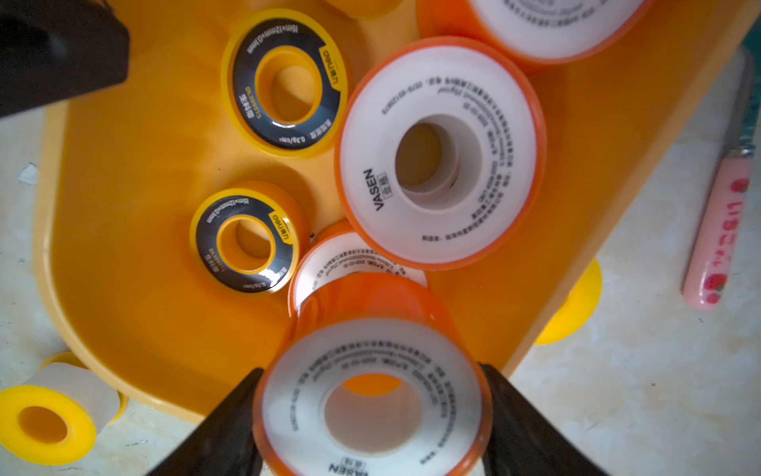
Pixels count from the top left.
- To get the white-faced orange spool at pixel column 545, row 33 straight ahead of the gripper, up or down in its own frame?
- You'd move up.
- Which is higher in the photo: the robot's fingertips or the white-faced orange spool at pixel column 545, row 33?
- The white-faced orange spool at pixel column 545, row 33 is higher in the photo.
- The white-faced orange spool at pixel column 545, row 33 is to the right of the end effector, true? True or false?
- True
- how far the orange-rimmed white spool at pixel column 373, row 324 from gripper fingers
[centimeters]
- Roughly 3.0 cm.
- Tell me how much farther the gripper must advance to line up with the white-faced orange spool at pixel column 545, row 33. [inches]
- Around 1.6 in to go.
